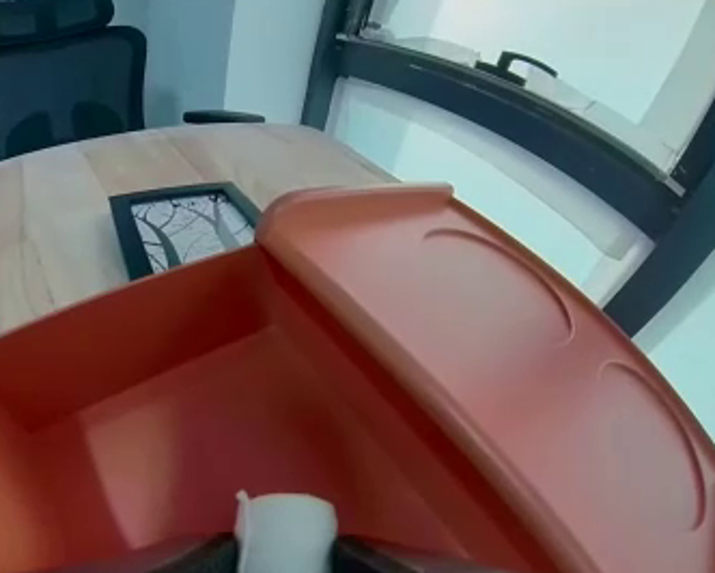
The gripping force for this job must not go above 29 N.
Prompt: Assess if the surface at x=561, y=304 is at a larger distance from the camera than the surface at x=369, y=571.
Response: Yes

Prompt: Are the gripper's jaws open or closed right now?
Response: Closed around a white object

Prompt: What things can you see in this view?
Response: Red bin, framed tree picture, wooden table, office chair, window, white object

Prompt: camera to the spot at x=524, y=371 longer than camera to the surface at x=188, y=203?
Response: No

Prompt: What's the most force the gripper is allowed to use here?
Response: 29 N

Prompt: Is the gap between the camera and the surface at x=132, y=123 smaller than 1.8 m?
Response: Yes

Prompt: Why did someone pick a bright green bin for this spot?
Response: The bin is actually reddish-orange, not green.

